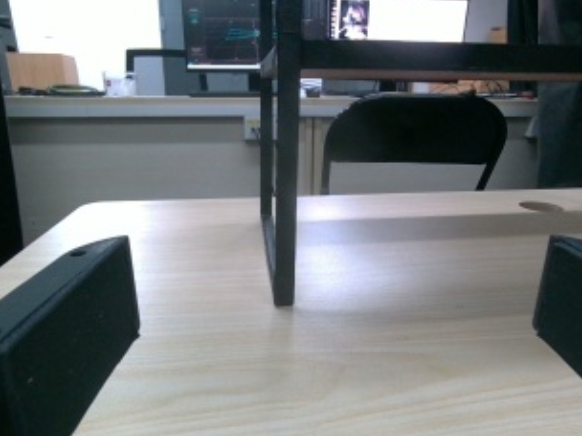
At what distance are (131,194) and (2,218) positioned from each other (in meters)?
0.398

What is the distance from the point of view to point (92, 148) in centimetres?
141.6

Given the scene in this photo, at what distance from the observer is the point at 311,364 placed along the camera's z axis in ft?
0.661

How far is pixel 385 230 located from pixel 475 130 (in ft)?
2.317

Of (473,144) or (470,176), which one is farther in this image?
(470,176)

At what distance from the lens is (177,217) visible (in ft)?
1.470

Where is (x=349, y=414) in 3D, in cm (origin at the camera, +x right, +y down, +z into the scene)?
(2.4, 8.1, 16.9)

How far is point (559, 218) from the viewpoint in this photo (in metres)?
0.428

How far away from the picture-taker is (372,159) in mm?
994

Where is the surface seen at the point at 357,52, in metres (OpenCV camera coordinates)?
(0.036, -0.089, 0.225)

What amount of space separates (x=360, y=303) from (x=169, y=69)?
2.242 meters

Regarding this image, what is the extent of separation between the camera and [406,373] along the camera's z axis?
0.633ft

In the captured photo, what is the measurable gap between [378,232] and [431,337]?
17.8 centimetres

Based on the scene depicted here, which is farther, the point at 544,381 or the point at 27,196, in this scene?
the point at 27,196

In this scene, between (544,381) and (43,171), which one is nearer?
(544,381)

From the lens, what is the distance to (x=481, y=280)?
290 mm

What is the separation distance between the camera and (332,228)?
0.403 m
